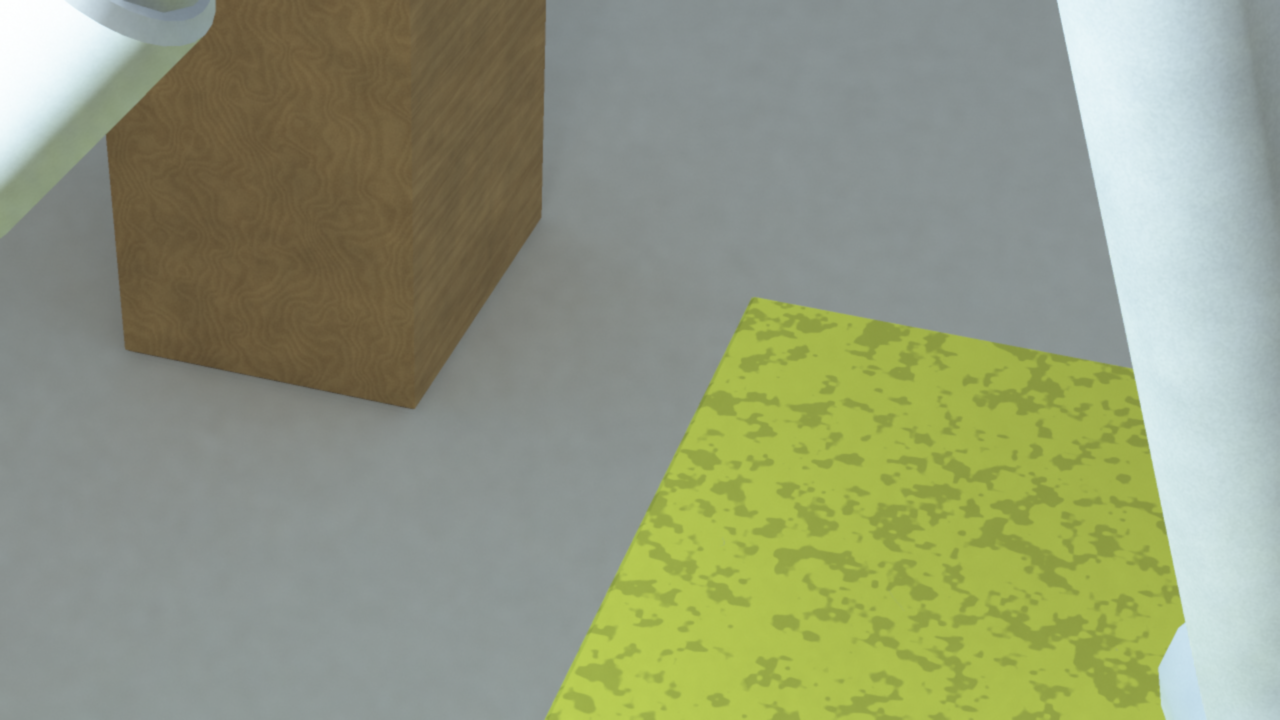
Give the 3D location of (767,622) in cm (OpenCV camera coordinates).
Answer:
(4.7, 9.7, 91.4)

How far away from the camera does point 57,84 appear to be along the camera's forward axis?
0.42m

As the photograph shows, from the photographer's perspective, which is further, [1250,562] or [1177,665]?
[1177,665]

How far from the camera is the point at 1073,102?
3127 mm

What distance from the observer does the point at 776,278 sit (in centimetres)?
274.5

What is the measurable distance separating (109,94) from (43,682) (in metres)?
1.80

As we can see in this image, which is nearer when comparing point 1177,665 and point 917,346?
point 1177,665

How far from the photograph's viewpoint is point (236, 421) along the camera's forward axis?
2476 millimetres

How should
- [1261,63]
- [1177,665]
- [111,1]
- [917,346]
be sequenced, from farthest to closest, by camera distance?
1. [917,346]
2. [1177,665]
3. [1261,63]
4. [111,1]

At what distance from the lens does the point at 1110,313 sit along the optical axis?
8.898 feet

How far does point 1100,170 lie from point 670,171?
8.098 ft

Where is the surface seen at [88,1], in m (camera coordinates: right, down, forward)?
(-0.090, -0.059, 0.406)

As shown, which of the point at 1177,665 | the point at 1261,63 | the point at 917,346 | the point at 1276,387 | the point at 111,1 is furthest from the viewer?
the point at 917,346

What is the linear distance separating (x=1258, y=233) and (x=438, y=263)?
6.699 ft

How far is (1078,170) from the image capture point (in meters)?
2.98

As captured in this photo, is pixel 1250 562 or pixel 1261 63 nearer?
pixel 1261 63

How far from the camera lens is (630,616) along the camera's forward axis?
91.3 cm

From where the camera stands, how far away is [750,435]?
3.322ft

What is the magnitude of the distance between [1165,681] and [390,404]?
6.417 feet

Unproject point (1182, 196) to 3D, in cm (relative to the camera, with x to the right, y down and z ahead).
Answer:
(10.2, -3.1, 46.4)

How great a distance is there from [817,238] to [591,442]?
0.48 meters

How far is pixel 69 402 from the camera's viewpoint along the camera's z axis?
2492 millimetres

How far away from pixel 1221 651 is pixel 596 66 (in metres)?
2.66
